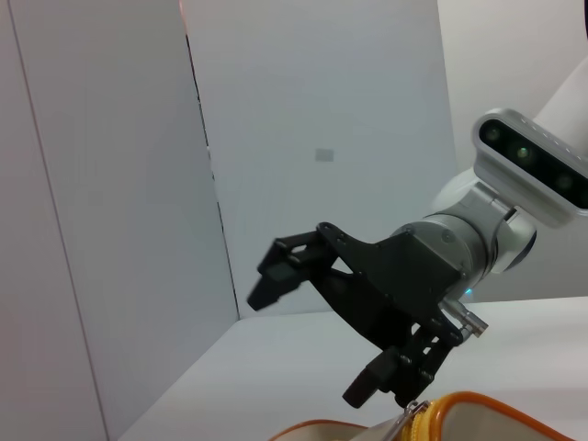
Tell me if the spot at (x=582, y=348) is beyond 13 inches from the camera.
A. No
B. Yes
B. Yes
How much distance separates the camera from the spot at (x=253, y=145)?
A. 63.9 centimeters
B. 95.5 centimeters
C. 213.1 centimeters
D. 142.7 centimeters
B. 95.5 centimeters
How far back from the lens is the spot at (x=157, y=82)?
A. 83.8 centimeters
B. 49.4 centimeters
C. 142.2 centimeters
A. 83.8 centimeters
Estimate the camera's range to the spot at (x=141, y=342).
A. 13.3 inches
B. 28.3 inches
B. 28.3 inches
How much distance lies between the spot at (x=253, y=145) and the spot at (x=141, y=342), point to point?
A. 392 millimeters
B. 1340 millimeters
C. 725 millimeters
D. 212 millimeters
A. 392 millimeters
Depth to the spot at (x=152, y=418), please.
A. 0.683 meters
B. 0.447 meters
A. 0.683 meters
